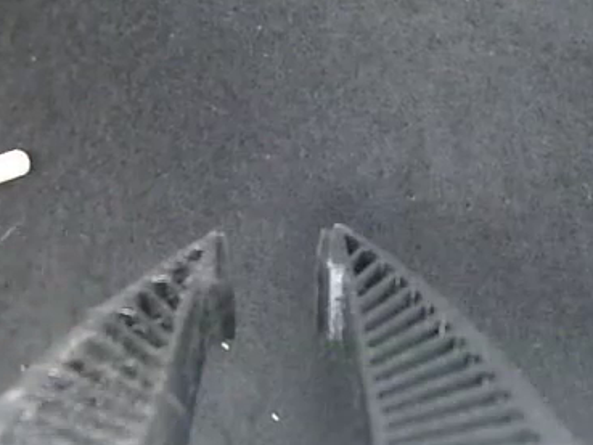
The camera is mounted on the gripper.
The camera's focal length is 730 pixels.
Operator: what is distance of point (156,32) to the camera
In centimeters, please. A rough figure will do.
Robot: Approximately 17 cm.
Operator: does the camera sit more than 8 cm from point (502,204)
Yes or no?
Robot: yes
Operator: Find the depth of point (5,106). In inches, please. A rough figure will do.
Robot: I'd say 6 in.
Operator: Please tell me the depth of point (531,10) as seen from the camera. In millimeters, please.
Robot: I'd say 176 mm.
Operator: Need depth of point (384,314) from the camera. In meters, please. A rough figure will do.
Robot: Its depth is about 0.11 m.
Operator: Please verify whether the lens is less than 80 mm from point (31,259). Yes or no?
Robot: no
